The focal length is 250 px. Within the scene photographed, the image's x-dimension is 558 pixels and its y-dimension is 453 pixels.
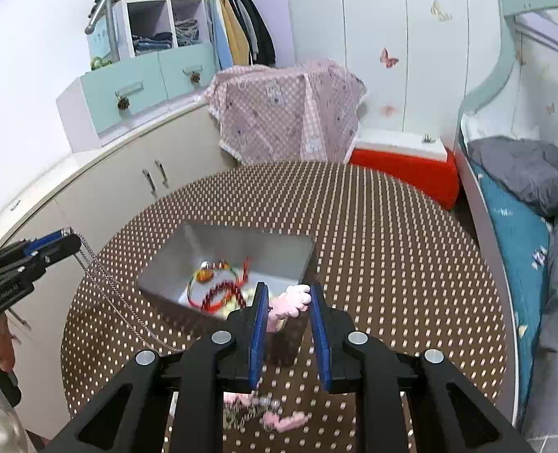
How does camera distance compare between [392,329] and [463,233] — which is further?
[463,233]

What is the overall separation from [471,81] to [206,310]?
5.695ft

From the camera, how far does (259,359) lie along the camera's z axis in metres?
0.075

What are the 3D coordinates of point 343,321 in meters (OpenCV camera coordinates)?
(0.024, 0.036, 0.088)

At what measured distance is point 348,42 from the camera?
3.966 feet

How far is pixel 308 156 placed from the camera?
0.976 meters

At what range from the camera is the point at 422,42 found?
3.286ft

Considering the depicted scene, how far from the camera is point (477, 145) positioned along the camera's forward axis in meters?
0.968

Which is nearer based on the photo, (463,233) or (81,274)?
(463,233)

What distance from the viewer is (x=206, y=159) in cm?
110.3

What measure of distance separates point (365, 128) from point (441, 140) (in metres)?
0.528

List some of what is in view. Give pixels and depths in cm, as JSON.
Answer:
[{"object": "table", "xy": [390, 268], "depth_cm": 25.4}, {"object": "tray", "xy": [288, 256], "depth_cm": 23.6}, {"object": "small ornament", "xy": [294, 301], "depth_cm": 11.6}]

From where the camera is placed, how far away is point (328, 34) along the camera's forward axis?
1218 mm

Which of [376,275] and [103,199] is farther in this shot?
[103,199]

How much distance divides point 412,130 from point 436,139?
0.578 ft

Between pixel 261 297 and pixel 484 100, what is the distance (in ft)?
5.683

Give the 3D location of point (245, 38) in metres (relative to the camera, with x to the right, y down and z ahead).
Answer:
(-0.190, -1.028, 1.088)

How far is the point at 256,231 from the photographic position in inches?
9.11
